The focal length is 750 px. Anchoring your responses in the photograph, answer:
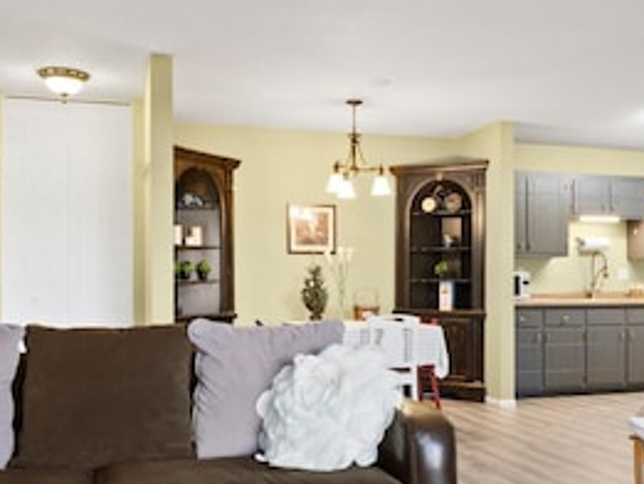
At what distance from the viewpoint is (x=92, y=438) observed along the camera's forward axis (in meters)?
2.51

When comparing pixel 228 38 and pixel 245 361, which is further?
pixel 228 38

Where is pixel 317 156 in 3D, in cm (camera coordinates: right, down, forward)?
(-3, -81, 740)

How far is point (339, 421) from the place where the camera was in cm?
237

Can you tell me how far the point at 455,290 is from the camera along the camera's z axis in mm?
7389

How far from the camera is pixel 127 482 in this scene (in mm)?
2198

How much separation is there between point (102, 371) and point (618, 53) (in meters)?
3.80

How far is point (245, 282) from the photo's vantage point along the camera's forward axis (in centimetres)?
713

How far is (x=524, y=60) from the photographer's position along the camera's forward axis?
4.98 m

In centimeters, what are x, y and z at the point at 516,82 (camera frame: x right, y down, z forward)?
(145, -116, 553)

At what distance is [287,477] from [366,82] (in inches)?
152

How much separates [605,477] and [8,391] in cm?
320

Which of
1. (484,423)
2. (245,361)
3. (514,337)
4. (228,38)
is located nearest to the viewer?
(245,361)

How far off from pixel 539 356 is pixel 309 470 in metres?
5.28

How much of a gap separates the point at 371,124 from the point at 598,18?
3.12 metres

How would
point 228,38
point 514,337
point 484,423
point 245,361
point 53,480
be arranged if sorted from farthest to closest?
point 514,337
point 484,423
point 228,38
point 245,361
point 53,480

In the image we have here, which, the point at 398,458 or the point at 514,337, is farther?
the point at 514,337

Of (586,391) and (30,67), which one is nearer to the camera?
(30,67)

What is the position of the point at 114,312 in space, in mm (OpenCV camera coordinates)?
(-1694, 595, 6280)

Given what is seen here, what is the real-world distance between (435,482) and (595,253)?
6.48 metres

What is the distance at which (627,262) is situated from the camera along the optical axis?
26.9 ft

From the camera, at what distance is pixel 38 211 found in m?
6.18

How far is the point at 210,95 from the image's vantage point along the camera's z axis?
6043mm
